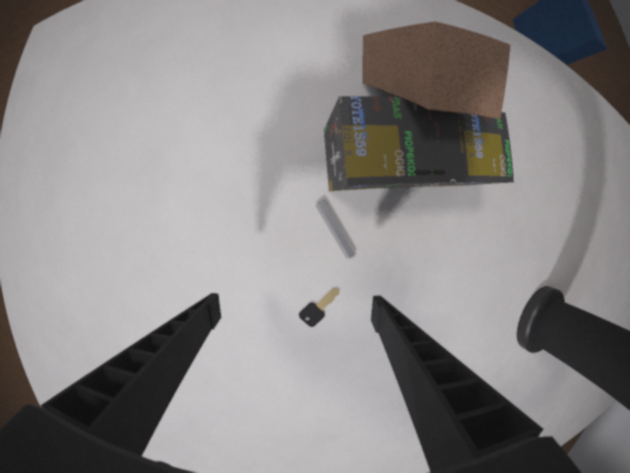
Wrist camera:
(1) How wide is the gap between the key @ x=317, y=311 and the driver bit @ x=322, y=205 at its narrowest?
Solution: 2.7 cm
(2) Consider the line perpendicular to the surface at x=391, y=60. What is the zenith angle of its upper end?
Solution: 90°
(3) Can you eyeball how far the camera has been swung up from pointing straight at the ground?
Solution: 9°
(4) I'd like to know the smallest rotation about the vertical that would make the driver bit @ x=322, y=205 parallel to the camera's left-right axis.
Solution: 59°
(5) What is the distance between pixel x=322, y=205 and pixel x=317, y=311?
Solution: 9.0 cm
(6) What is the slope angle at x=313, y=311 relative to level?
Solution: 1°
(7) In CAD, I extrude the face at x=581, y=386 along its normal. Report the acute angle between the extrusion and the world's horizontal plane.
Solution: 90°
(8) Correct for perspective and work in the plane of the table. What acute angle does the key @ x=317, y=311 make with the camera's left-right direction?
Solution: 45°
